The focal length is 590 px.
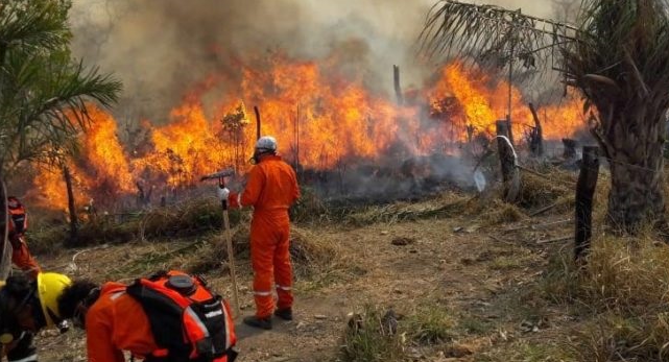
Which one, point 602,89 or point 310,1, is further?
point 310,1

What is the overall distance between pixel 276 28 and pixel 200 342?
1982cm

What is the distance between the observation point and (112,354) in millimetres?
2742

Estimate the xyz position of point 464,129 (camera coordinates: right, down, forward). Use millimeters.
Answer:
(4461, -1752, 20350)

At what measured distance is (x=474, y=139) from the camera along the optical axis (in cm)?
1940

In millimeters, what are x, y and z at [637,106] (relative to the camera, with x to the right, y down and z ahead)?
(3241, -794, 6436)

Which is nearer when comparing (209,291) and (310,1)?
(209,291)

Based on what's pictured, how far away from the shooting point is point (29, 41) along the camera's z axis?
5.40 metres

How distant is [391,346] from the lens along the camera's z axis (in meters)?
4.26

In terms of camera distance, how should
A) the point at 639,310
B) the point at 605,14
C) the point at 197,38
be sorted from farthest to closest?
the point at 197,38, the point at 605,14, the point at 639,310

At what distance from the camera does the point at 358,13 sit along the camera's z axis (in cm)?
2360

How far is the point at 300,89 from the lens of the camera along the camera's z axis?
66.7 feet

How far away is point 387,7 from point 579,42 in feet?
61.4

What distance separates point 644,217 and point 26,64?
21.7 ft

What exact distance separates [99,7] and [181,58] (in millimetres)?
3429

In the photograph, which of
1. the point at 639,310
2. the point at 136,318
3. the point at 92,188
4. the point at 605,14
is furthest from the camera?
the point at 92,188

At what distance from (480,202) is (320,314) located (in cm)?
551

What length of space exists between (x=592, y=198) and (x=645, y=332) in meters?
1.99

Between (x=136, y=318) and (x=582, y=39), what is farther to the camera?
(x=582, y=39)

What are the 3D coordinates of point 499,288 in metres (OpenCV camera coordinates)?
(1.74, 1.13, 6.27)

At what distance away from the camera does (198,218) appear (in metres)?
11.2

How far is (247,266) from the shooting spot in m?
8.26

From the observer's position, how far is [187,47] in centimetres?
2036
